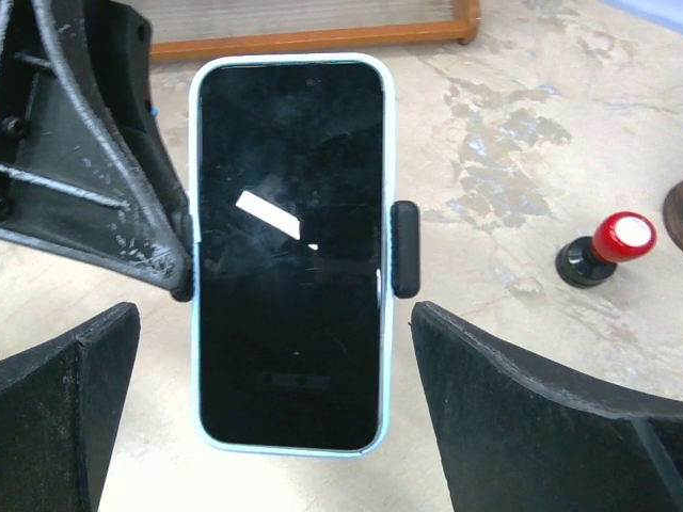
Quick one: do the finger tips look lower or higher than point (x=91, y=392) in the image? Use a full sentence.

In the image, the finger tips appear higher than point (x=91, y=392).

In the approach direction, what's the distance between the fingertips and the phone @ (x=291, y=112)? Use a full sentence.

The fingertips would come level with the phone @ (x=291, y=112) after a forward move of 71 millimeters.

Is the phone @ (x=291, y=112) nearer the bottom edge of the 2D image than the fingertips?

No.

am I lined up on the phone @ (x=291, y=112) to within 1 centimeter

no

